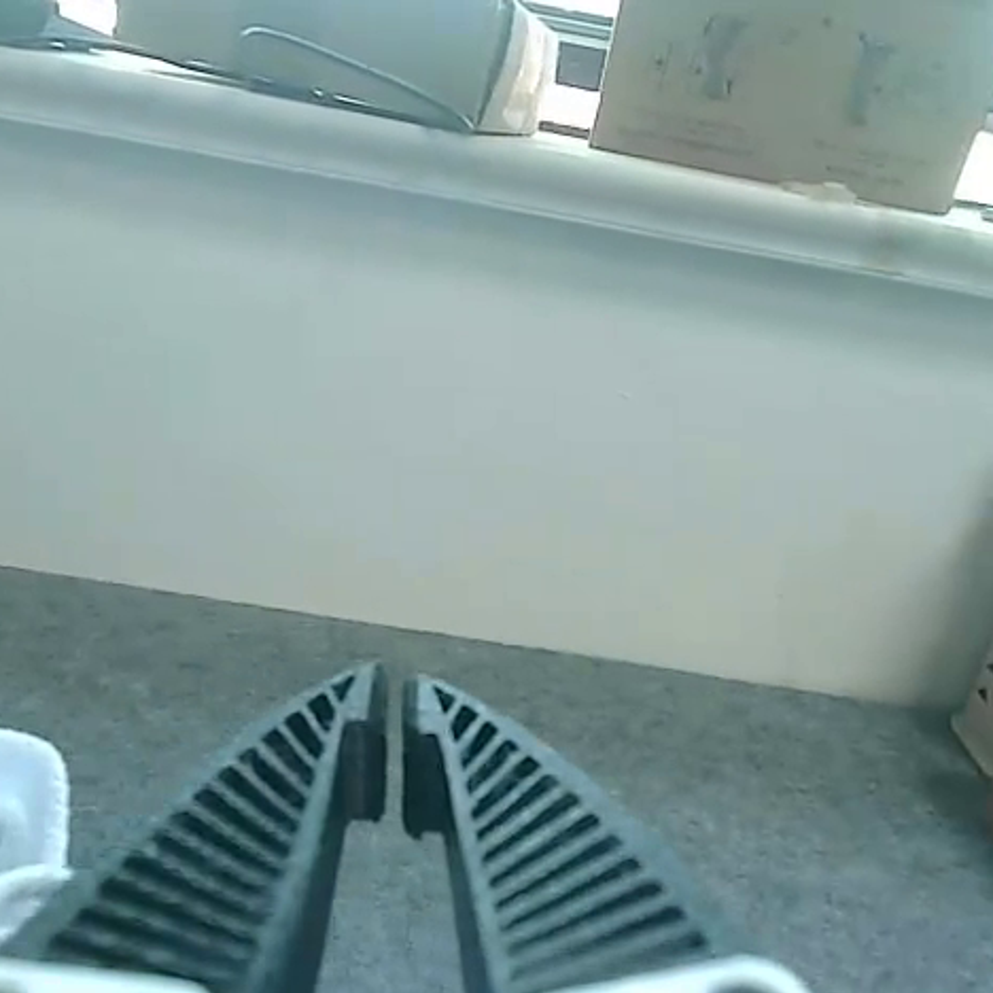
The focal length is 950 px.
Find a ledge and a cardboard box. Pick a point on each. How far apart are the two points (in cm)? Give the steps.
Ledge: pixel (711, 213), depth: about 42.7 cm
Cardboard box: pixel (807, 73), depth: about 41.5 cm
Gap across the image: about 6.8 cm
Depth gap = 42.7 - 41.5 = 1.2 cm
Straight-line distance = sqrt(gap across the image^2 + depth gap^2) = sqrt(6.8^2 + 1.2^2) = 6.9 cm
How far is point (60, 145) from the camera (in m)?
0.44
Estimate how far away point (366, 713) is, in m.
0.12
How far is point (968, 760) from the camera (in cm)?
51.0
